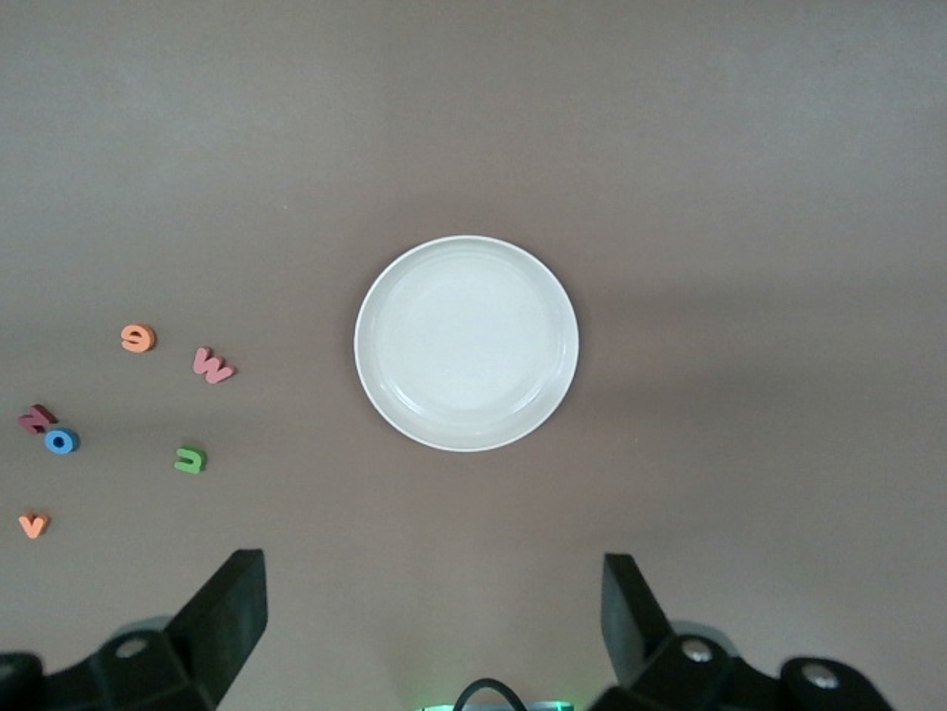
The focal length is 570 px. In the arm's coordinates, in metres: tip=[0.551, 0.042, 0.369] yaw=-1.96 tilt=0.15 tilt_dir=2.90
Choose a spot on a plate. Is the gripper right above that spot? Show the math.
Plate: at (465, 326)
Spot straight below the gripper: (451, 317)
Error right in the picture ~ 0.012 m
Error up in the picture ~ -0.008 m
Picture right, in the arm's axes = (cos(yaw), sin(yaw)) = (cos(-1.96), sin(-1.96)) = (-0.379, -0.925)
Picture up, in the arm's axes = (-sin(yaw), cos(yaw)) = (0.925, -0.379)
Move = error right * picture right + error up * picture up = 0.012 * (-0.379, -0.925) + (-0.008) * (0.925, -0.379) = (-0.012, -0.008) m
Goal = tip + move = (0.551, 0.042) + (-0.012, -0.008) = (0.539, 0.034) m
Length of the move = sqrt((-0.012)**2 + (-0.008)**2) = 0.014 m
Lined up (within 0.02 m)? 0.014 < 0.02, so yes
